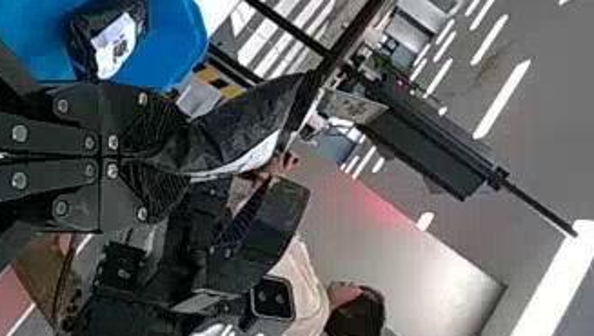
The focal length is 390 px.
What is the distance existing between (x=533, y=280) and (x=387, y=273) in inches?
36.21

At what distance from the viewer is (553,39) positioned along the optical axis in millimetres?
4670

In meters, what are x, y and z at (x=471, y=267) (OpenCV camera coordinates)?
(1.167, 0.669, 2.589)

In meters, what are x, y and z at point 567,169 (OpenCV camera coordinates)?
(2.058, 0.014, 2.878)

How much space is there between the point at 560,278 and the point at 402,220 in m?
0.973

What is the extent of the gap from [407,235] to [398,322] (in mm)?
554

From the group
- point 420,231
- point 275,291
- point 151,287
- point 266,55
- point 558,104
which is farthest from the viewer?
point 266,55

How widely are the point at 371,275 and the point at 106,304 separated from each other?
237.7cm

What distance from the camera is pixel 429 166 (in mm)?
2001

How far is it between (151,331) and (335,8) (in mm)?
6490

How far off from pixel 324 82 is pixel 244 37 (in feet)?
7.515

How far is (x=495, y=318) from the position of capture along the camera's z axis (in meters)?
2.519

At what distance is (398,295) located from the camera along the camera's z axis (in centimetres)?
252.0

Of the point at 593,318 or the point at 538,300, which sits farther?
the point at 538,300

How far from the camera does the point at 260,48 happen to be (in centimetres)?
408.2

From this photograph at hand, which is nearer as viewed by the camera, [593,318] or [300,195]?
[300,195]

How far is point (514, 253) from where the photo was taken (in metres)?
2.758

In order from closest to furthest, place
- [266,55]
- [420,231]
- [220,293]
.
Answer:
1. [220,293]
2. [420,231]
3. [266,55]

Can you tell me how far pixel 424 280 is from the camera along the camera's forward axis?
2.552 metres

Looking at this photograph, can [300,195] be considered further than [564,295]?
No

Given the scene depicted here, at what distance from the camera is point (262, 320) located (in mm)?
352

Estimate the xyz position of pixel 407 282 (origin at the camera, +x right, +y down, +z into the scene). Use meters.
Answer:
(0.721, 0.744, 2.541)

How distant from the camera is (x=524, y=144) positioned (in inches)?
145.74
